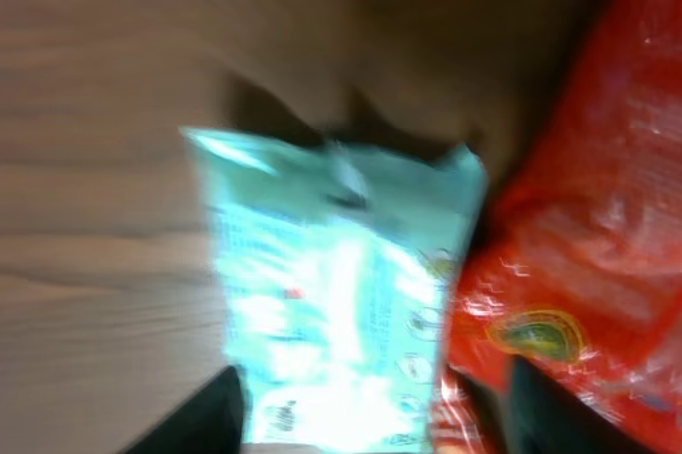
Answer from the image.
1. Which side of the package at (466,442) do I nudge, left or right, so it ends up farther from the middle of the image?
left
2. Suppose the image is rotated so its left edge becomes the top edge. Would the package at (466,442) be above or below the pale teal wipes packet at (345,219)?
below
